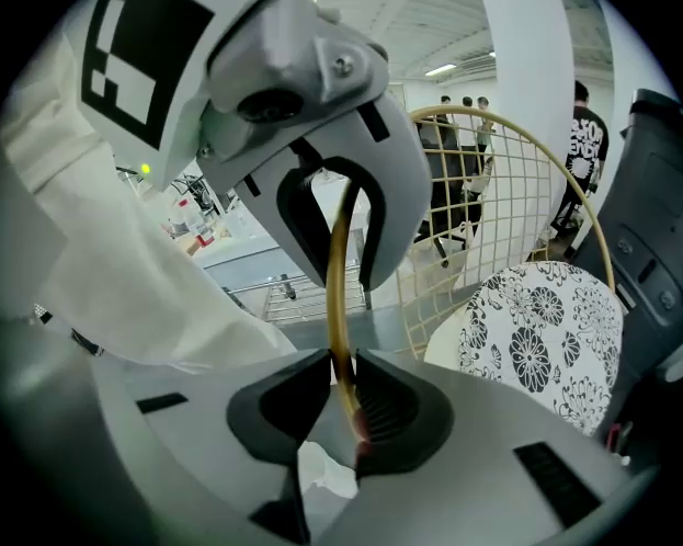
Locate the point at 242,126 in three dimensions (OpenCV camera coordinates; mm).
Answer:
(-55, -80, 65)

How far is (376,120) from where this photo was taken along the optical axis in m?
0.064

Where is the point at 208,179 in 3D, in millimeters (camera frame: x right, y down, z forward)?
(-100, -70, 95)

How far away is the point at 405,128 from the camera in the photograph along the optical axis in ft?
0.206

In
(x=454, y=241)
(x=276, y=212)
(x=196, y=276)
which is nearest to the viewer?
(x=276, y=212)

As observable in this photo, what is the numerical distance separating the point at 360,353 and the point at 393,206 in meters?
0.085

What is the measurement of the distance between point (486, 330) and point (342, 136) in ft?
1.040

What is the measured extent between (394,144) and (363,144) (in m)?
0.016

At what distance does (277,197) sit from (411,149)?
0.085 m

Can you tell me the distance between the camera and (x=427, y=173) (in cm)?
7.6

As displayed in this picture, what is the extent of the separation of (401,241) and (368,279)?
3.8 centimetres

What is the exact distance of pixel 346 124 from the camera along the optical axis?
6.6 centimetres

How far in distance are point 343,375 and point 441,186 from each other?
108.1cm

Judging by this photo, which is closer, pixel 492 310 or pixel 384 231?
pixel 384 231

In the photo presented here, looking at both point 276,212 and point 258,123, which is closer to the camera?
point 258,123

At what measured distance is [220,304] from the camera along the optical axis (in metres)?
0.224

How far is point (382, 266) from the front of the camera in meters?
0.119

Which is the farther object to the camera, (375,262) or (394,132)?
(375,262)

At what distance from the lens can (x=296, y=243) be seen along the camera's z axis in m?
0.119

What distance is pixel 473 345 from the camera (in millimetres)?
202

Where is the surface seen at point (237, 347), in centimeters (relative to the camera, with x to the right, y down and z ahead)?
(-16.6, 11.9, 22.9)

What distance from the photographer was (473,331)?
215 millimetres

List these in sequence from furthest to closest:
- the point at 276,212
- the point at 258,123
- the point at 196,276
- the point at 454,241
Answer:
the point at 454,241 > the point at 196,276 > the point at 276,212 > the point at 258,123
